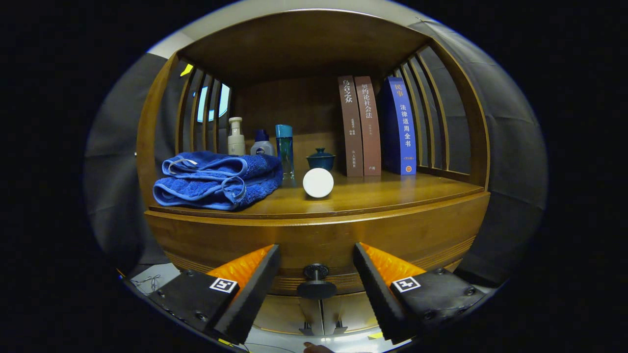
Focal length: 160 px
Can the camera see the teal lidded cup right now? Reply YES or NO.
YES

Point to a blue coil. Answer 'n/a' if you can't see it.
n/a

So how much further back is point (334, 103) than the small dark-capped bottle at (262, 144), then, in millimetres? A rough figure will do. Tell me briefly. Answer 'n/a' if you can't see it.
77 millimetres behind.

